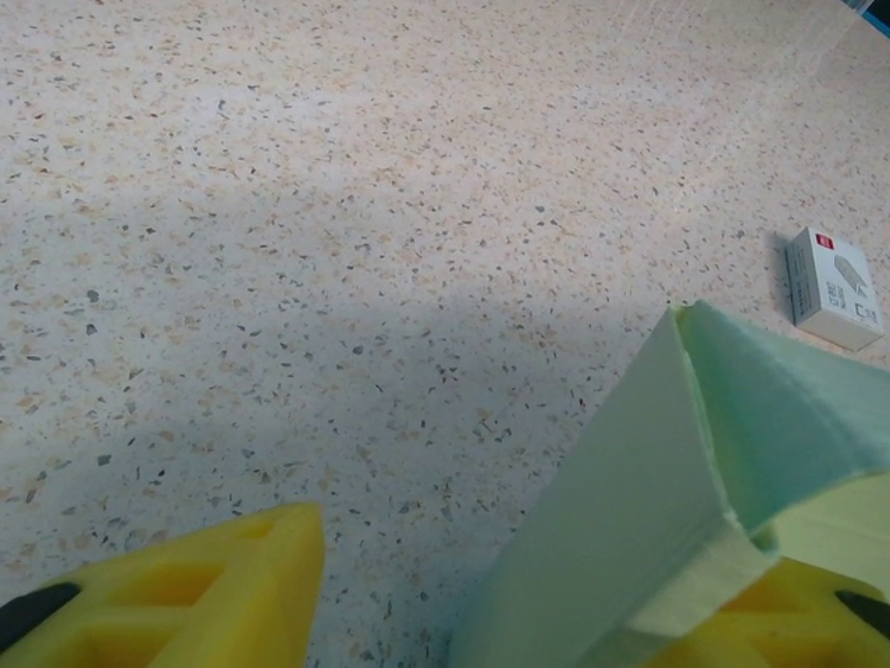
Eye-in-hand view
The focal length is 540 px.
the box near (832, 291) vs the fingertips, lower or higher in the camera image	higher
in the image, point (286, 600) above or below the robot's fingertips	below
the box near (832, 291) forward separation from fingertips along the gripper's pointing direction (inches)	5.9
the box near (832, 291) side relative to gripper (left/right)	right
